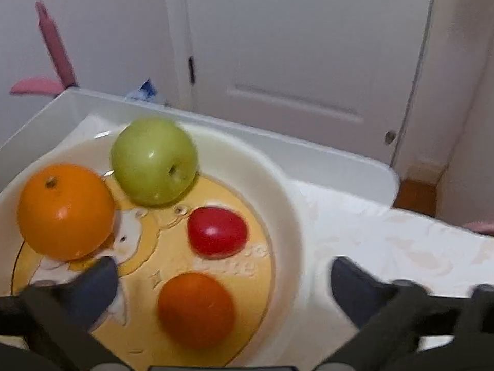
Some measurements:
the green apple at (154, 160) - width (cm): 6
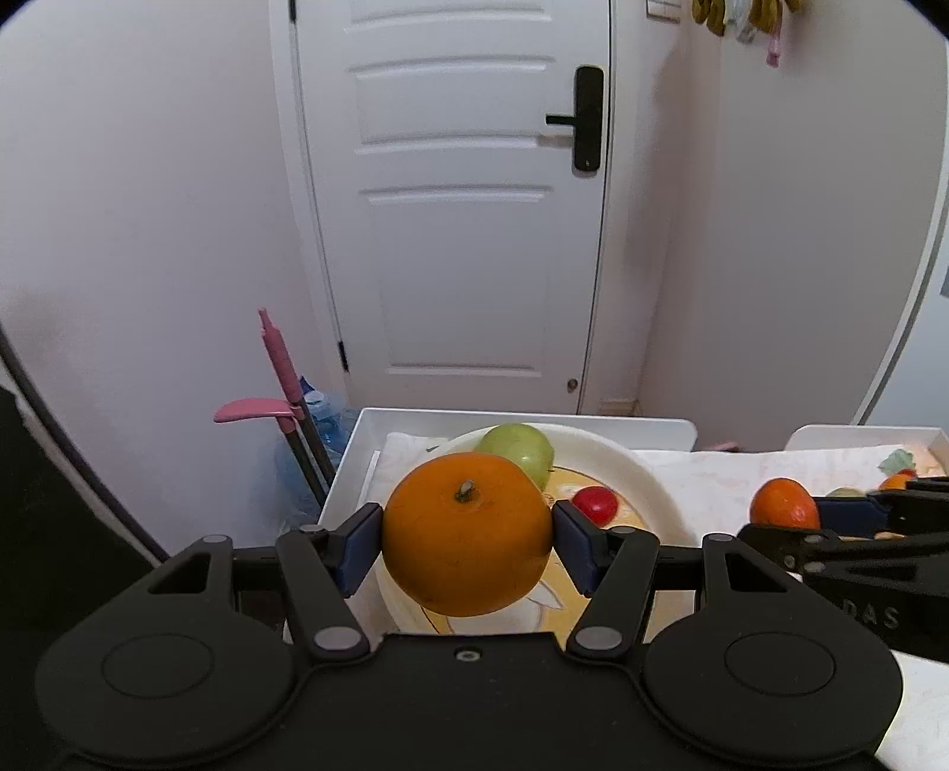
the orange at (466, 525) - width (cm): 5
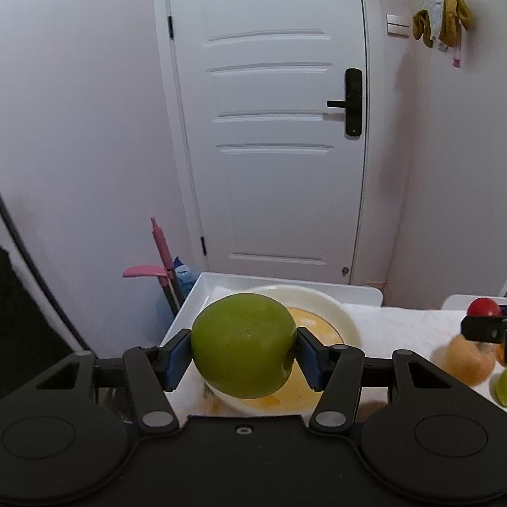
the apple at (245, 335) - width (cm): 5
